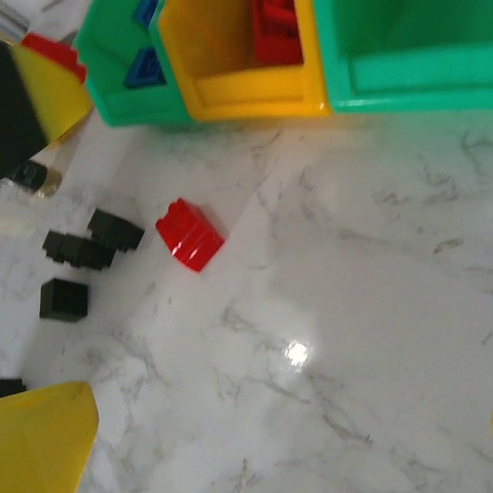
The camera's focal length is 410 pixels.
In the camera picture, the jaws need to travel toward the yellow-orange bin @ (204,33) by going up.
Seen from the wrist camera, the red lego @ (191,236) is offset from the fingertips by 7 centimeters to the left.
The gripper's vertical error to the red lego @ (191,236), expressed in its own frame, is 4 centimeters down.
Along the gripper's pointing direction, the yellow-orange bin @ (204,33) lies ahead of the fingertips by 26 centimeters.
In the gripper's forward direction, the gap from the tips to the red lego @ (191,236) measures 19 centimeters.
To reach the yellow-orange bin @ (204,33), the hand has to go left.
